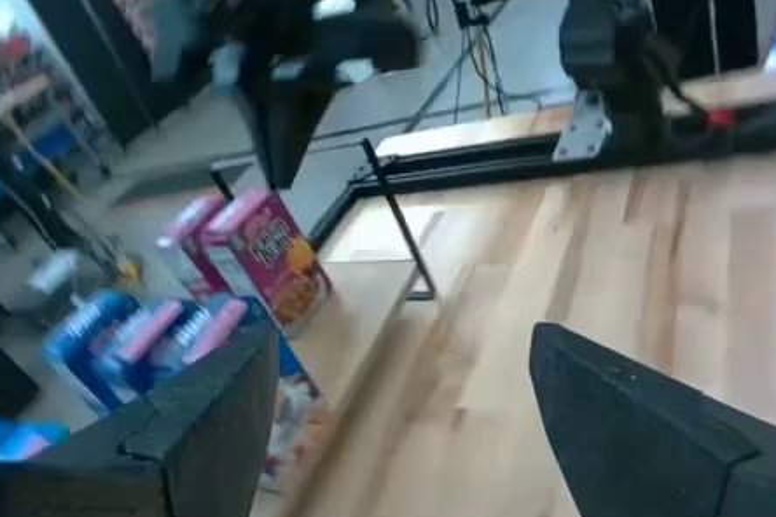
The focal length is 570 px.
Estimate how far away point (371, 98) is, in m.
3.972
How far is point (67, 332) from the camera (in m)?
0.433
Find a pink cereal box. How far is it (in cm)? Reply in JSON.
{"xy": [187, 262], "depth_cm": 51.5}
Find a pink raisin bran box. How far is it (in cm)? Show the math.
Pixel: (254, 243)
Endpoints: (229, 207), (308, 320)
Size in the image = √((308 − 229)² + (320 − 207)²) = 138 px
True size ≈ 12.8 cm
Distance = focal length × true size / size in the image = 570 × 12.8 / 138 = 52.9 cm
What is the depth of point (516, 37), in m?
3.684
